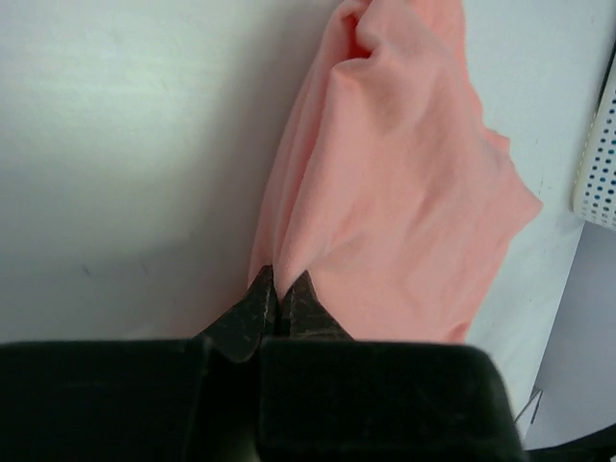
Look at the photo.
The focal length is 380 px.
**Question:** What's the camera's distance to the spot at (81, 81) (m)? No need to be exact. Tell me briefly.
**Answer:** From the viewpoint of this photo, the spot at (81, 81) is 0.10 m away.

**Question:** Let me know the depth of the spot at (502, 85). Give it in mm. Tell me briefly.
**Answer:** From the lens, the spot at (502, 85) is about 272 mm away.

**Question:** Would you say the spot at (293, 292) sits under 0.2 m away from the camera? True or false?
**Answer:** true

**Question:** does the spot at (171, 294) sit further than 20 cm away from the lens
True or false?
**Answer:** false

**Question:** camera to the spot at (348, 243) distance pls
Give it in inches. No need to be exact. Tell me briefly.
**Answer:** Measured from the camera, the spot at (348, 243) is 6 in away.

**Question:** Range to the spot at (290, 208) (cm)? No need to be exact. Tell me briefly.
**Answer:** The z-distance from the camera to the spot at (290, 208) is 13 cm.

